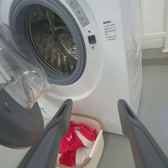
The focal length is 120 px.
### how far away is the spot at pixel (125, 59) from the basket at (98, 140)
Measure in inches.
roughly 12.0 inches

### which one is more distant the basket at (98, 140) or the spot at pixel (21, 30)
The more distant is the spot at pixel (21, 30).

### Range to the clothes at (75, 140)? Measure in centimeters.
I'd estimate 48.8 centimeters.

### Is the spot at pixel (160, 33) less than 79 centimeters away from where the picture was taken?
No.

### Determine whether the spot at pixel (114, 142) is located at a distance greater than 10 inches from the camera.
Yes.

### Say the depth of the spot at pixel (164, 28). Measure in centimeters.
The camera is 104.8 centimeters from the spot at pixel (164, 28).

